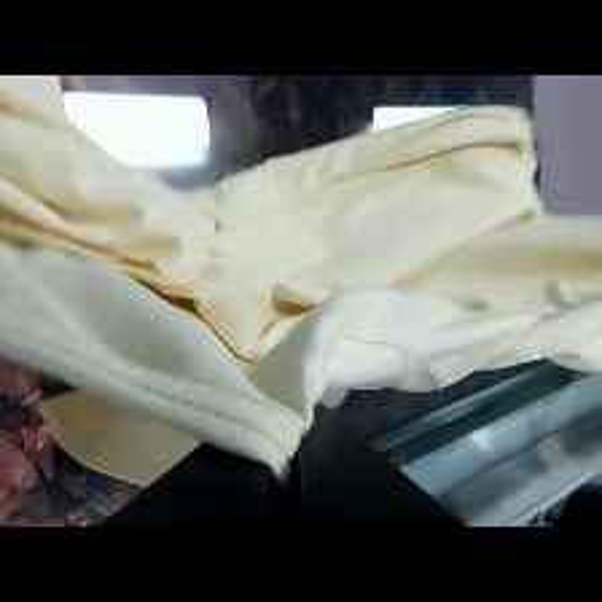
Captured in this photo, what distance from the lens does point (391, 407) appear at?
549 mm

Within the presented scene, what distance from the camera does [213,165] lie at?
427 mm

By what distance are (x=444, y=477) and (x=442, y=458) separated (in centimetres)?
1.7

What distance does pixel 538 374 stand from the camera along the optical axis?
0.669 m

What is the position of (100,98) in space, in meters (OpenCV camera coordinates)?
(-0.106, -0.127, 0.382)

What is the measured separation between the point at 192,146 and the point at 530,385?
17.18 inches

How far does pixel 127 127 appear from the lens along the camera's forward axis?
0.392m

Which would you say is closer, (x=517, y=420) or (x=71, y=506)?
(x=71, y=506)

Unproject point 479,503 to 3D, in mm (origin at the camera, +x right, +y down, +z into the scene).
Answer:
(187, 181, 605)

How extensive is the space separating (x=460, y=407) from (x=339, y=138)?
0.274m

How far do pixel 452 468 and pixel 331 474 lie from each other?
0.489 meters

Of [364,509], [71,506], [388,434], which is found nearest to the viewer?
[364,509]

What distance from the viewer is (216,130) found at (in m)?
0.428

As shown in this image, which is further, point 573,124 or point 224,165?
point 573,124

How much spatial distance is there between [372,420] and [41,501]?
27.0 centimetres

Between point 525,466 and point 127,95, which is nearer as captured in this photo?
point 127,95

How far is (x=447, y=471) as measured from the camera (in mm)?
580

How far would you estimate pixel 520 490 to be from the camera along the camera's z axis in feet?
2.102

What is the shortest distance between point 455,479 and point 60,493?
35.8 cm

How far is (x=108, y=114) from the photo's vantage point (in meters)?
0.385

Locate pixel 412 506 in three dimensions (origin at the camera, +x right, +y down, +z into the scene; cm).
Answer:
(2.4, 3.6, 11.9)

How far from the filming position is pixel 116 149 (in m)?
0.388

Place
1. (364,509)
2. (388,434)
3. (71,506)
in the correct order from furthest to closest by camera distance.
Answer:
(388,434), (71,506), (364,509)
